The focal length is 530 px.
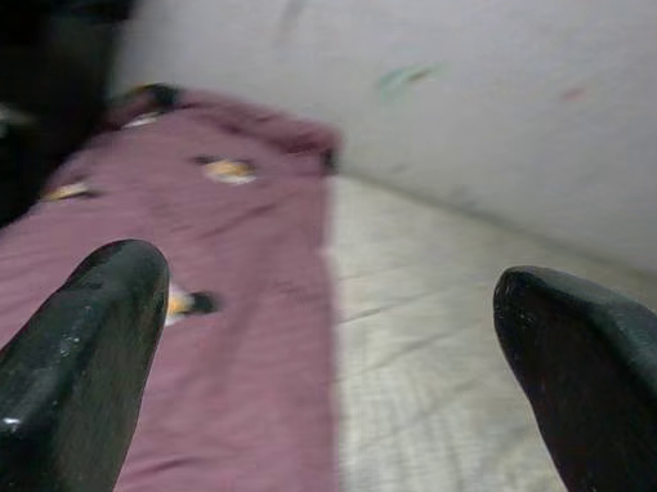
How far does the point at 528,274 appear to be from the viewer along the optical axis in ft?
0.29

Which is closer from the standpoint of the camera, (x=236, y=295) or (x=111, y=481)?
(x=111, y=481)

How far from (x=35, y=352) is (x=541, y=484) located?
69.9 centimetres

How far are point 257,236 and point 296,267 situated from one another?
9.8cm

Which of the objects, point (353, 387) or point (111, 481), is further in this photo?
point (353, 387)

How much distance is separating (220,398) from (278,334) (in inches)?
5.72

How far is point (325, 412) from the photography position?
0.58 m

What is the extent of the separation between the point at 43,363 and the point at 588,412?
72 mm

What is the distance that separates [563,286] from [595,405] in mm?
20

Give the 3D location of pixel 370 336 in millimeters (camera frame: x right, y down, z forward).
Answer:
(61, 135, 777)

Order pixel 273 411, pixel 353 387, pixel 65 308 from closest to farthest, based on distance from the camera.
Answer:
pixel 65 308 < pixel 273 411 < pixel 353 387

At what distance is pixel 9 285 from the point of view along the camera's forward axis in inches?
22.87

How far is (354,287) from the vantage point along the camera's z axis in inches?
34.91

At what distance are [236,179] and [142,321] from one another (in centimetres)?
96.8

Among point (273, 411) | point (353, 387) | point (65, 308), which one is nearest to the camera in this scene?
point (65, 308)

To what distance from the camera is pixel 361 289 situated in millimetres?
894

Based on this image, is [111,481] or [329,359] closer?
[111,481]

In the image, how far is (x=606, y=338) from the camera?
0.07 meters

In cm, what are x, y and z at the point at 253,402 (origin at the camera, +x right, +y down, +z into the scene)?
(-8.0, 16.5, 54.4)

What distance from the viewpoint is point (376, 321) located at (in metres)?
0.82

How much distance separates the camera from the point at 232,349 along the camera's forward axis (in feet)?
1.99

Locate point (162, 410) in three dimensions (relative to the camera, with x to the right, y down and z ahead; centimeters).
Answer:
(-16.1, 16.0, 49.8)

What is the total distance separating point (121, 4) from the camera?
0.96 m
